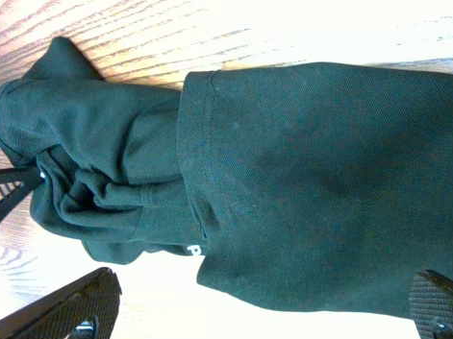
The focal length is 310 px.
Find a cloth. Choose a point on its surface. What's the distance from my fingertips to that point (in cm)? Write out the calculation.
Where the fingertips would meet: at (263, 285), depth ~ 9.5 cm
Cloth: at (351, 168), depth ~ 17.3 cm
Ahead = object depth - fingertip depth = 17.3 - 9.5 = 7.8 cm
Right of the fingertips ~ 4.8 cm
Down from the fingertips ~ -3.6 cm
Distance = sqrt(ahead**2 + right**2 + down**2) = sqrt(7.8**2 + 4.8**2 + (-3.6)**2) = 9.8 cm
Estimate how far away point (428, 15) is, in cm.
16.1
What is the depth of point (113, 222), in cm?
23.0
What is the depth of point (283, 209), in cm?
18.1
